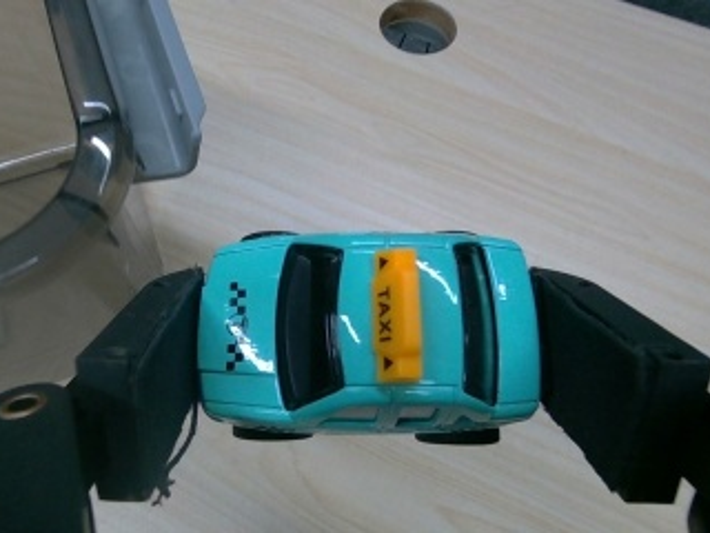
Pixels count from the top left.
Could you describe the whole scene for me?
Two black gripper fingers hold a small turquoise car with an orange roof sign by its front and back ends. Below it is a pale wood-grain surface with a round hole near the top of the view. On the left is part of a clear container with a grey piece at its edge.
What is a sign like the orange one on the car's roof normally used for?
It lets people know that the car is a taxi they can hire.
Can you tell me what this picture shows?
A turquoise toy taxi is held between two black gripper fingers above a light wood-grain surface.
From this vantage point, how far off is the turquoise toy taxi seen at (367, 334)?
0.074 meters
